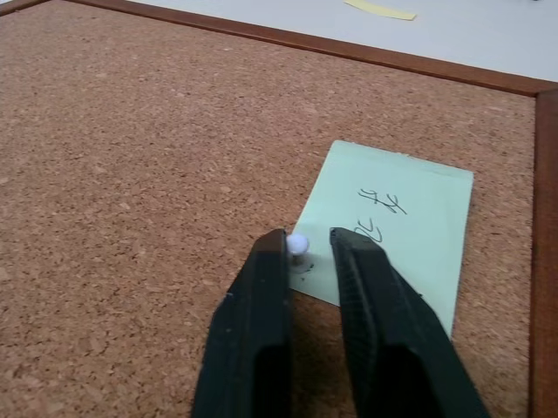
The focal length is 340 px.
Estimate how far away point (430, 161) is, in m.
0.14
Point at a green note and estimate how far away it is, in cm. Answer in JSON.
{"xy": [402, 200], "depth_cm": 11.6}
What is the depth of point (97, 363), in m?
0.08
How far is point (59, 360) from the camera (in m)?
0.09
